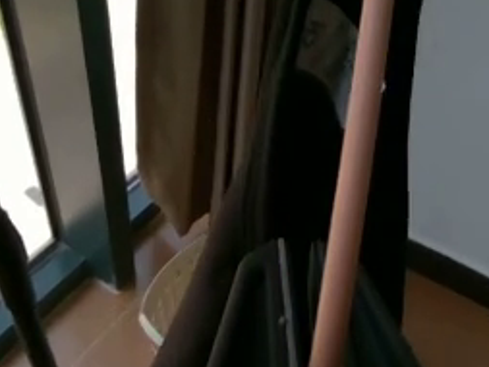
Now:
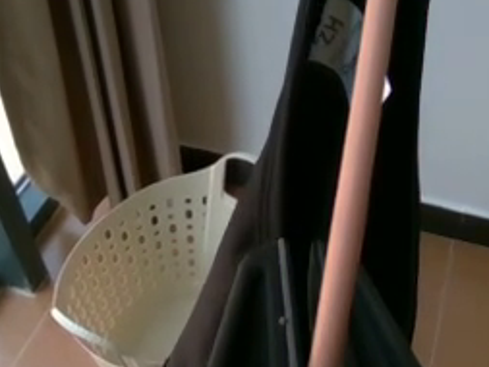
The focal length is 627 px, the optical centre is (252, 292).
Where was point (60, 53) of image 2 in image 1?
[203, 72]
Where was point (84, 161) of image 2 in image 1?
[197, 176]
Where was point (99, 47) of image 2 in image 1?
[240, 74]
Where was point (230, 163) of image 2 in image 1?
hidden
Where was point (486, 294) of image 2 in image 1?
out of view
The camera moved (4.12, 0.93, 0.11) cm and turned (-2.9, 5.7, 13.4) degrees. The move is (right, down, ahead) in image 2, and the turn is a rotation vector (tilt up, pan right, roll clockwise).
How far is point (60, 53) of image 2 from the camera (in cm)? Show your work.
Match in image 1: (203, 72)
Lens distortion: small
Without the rotation = (203, 72) rotated by (2.9, -5.7, -13.4) degrees = (83, 57)
Disparity in x = 83 - 60 = 23 px
Pixels from centre = 83 - 252 = -169 px
Depth = (focal length × move right - pixels from centre × move ahead) / disparity = (627 × 4.12 - (-169) × 0.11) / 23 = (2583.24 - (-18.59)) / 23 = 2601.83 / 23 = 113.1 cm
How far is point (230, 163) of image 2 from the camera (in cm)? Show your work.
Match in image 1: hidden, so can't triangulate
Depth ≈ 123.6 cm
